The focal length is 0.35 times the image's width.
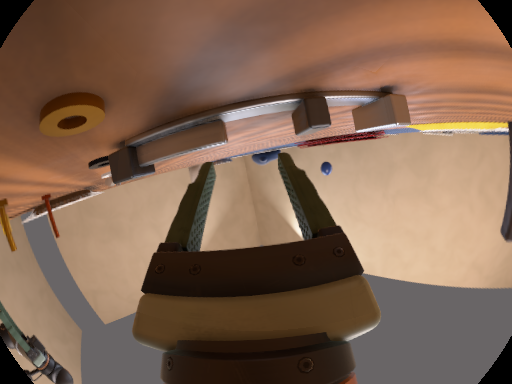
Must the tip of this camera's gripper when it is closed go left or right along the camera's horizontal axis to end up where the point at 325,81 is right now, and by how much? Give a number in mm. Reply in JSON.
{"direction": "right", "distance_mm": 41}

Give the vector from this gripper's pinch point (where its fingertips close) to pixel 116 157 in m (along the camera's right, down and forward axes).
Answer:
(-0.075, 0.005, -0.083)

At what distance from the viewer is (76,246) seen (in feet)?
4.848

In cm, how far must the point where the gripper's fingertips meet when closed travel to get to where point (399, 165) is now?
215.3

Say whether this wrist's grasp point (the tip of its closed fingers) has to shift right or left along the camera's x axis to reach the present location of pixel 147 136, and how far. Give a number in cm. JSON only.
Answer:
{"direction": "left", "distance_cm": 5.2}

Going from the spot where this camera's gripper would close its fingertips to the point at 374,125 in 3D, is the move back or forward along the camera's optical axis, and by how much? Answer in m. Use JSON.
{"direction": "back", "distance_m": 0.079}

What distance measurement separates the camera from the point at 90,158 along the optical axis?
88 millimetres

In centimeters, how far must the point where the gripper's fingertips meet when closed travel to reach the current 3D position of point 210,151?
22.8

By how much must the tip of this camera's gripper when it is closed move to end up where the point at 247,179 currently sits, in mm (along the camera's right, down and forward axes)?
(-162, -227, 3397)

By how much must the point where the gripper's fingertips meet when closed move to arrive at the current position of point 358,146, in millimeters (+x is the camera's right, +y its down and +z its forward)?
(1258, -528, 1690)

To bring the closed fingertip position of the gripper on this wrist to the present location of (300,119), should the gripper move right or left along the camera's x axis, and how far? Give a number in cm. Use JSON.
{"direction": "right", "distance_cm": 3.3}

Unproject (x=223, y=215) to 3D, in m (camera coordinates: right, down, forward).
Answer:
(-0.599, 0.433, 3.201)

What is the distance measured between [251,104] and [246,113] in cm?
1.0

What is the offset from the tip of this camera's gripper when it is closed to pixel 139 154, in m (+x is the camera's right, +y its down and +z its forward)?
(-0.063, 0.003, -0.075)

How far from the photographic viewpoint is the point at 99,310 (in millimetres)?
1549

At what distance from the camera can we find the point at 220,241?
10.372 feet

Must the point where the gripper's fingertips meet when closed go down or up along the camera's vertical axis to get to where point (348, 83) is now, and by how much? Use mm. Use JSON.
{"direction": "up", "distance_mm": 27}

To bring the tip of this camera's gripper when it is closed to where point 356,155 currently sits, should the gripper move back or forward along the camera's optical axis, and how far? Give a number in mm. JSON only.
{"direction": "forward", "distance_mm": 1744}

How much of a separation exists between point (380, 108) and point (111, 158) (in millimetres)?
164
